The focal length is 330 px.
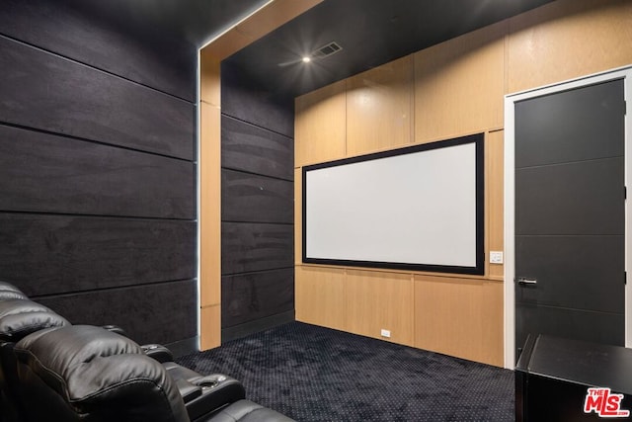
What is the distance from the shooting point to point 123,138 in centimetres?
296

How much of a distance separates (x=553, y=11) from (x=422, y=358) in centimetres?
342

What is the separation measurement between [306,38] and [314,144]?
59.9 inches

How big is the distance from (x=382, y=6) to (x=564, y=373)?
2961 mm

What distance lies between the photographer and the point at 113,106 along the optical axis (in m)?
2.90

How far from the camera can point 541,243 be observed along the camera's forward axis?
292 cm

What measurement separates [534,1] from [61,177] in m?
4.20

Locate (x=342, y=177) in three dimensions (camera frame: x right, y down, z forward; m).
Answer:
(0.34, -0.44, 4.33)

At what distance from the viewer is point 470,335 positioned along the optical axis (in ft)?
10.7

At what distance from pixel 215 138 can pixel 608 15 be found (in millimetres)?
3718

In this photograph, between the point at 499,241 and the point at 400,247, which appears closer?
the point at 499,241

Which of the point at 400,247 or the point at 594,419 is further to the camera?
the point at 400,247

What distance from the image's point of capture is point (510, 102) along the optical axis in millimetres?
3088

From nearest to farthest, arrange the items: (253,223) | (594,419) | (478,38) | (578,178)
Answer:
(594,419) < (578,178) < (478,38) < (253,223)

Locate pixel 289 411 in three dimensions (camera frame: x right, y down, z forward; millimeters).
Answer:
(-191, 1464, 2402)

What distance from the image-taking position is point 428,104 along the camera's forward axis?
361 centimetres

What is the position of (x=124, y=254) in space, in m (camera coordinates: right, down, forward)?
(-1.71, 0.39, 2.95)

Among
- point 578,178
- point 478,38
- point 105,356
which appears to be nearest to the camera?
point 105,356

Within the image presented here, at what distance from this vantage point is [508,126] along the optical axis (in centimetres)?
309

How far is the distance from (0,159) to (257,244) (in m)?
2.55

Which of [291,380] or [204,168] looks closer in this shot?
[291,380]

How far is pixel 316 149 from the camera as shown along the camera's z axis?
182 inches

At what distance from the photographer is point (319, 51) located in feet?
12.0
